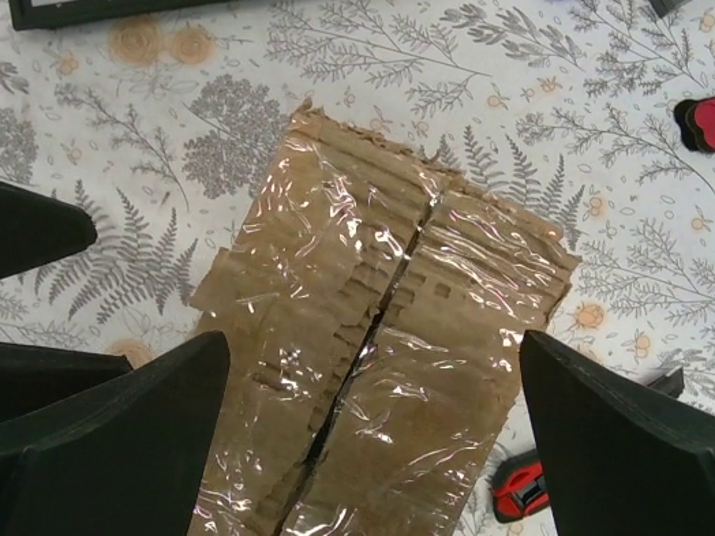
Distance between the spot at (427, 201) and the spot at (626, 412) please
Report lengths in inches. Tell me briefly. Approximately 4.0 inches.
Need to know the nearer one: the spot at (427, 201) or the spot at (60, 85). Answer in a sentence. The spot at (427, 201) is closer to the camera.
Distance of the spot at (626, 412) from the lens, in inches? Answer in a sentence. It's roughly 3.4 inches from the lens.
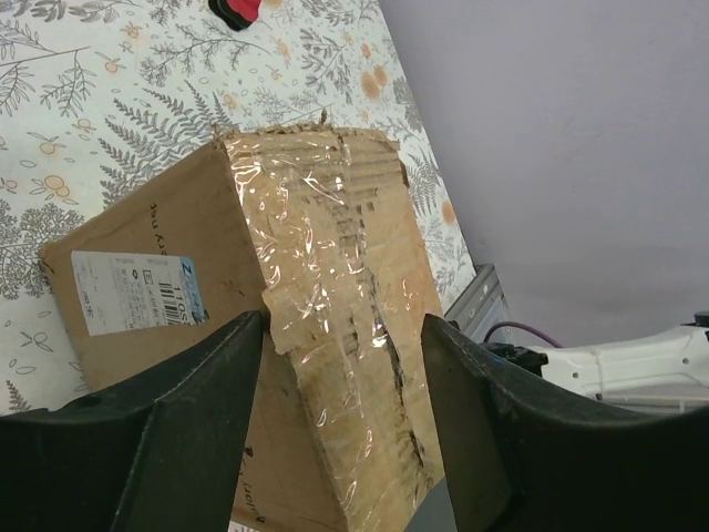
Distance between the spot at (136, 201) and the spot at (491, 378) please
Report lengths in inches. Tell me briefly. Approximately 6.1 inches.
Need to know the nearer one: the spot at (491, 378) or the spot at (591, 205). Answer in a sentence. The spot at (491, 378) is closer to the camera.
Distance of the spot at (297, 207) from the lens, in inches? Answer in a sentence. It's roughly 6.2 inches from the lens.
